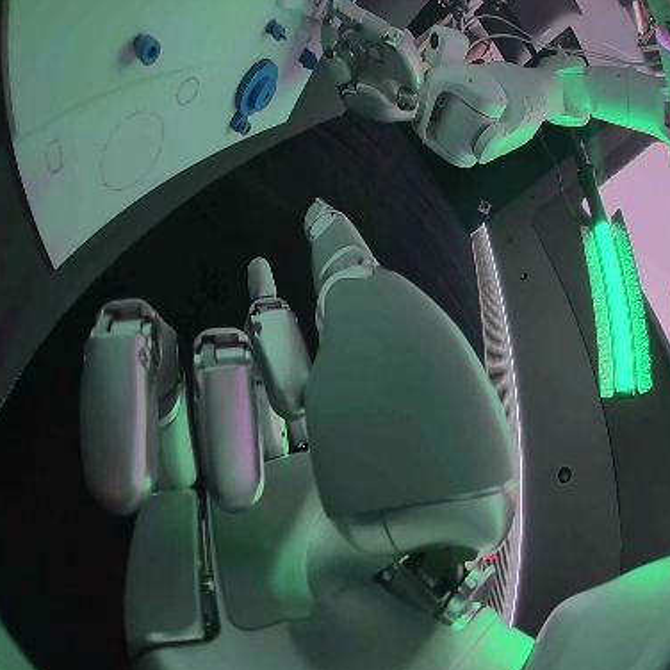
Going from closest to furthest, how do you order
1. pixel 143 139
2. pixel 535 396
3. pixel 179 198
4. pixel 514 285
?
pixel 143 139, pixel 179 198, pixel 535 396, pixel 514 285

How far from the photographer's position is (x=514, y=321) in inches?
59.82

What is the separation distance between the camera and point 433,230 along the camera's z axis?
1.76 meters

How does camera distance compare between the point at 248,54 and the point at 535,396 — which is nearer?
the point at 248,54

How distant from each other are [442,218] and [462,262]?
38.1cm

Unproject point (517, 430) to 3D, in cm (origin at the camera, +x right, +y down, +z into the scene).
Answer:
(107.4, 47.0, 115.0)

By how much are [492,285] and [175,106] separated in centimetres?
229.9

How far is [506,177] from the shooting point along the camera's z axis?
198.7 cm

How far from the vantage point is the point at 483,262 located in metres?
2.05

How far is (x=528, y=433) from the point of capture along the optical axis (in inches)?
42.94

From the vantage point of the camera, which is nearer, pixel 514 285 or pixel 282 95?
pixel 282 95

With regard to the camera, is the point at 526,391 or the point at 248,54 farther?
the point at 526,391

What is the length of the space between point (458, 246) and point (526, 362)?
43.06 inches

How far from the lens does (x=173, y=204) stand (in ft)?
0.86

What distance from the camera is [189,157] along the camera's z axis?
21.0cm

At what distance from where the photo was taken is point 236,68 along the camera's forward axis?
166 millimetres

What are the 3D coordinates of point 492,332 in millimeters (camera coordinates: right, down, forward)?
(1226, 3, 1641)

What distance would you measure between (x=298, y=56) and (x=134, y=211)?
0.26 metres

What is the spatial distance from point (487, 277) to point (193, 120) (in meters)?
2.37

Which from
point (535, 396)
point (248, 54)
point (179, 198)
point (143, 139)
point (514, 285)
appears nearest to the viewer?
point (143, 139)

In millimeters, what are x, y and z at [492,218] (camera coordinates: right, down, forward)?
(1771, -1007, 2212)

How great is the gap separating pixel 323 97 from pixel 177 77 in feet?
1.44

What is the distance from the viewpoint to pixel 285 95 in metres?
0.29
